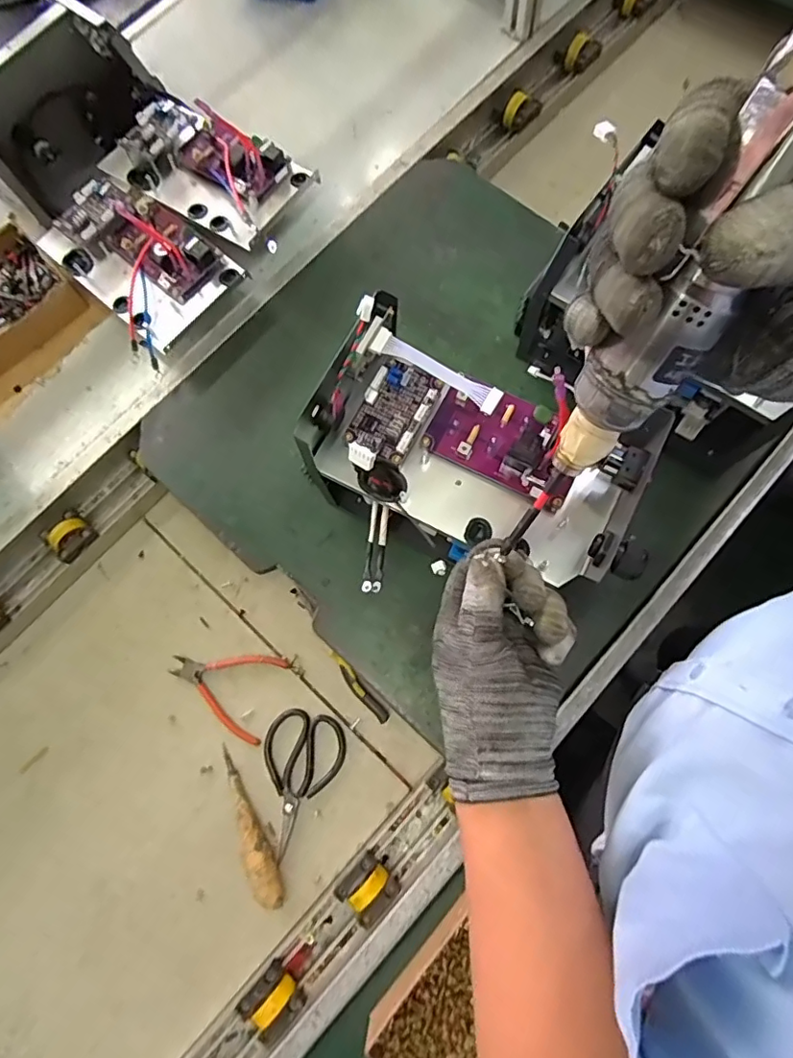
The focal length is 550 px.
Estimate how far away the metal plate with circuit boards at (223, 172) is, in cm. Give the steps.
Opposite edges: (131, 127), (283, 214)
Actual size parallel to the image plane ≈ 22.7 cm
Size in pixels = √((283 - 131)² + (214 - 127)²) = 175 px
Depth = focal length × actual size / size in pixels = 550 × 22.7 / 175 = 71.3 cm
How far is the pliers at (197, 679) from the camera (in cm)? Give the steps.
Opposite edges: (172, 670), (294, 669)
Actual size parallel to the image plane ≈ 15.1 cm
Size in pixels = √((294 - 172)² + (670 - 669)²) = 122 px
Depth = focal length × actual size / size in pixels = 550 × 15.1 / 122 = 68.1 cm
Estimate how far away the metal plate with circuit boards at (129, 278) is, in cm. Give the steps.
Opposite edges: (77, 191), (202, 315)
Actual size parallel to the image plane ≈ 22.7 cm
Size in pixels = √((202 - 77)² + (315 - 191)²) = 176 px
Depth = focal length × actual size / size in pixels = 550 × 22.7 / 176 = 70.9 cm
